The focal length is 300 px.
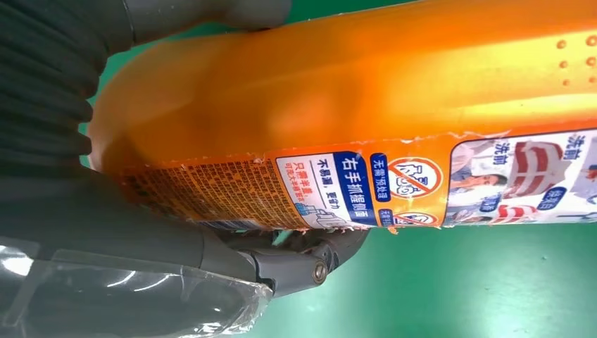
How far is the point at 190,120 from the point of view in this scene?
0.100 m

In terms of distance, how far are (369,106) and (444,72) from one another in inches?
0.79

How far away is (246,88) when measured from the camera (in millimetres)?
93

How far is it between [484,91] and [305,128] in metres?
0.047

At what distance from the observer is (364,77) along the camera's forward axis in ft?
0.271

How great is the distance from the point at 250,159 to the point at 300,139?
0.059ft

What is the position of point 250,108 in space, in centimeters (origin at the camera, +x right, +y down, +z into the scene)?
(-1.4, -2.0, 9.3)

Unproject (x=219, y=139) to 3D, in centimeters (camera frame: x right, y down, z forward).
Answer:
(-2.5, -1.1, 9.8)

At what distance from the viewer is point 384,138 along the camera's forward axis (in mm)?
85

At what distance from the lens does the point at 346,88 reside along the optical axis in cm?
8.5

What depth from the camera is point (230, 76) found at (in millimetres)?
96

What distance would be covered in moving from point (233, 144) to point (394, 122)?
4.9cm

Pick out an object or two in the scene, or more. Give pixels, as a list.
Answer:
- held bottle (366, 134)

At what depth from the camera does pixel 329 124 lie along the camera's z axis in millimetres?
87

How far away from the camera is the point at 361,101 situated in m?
0.084
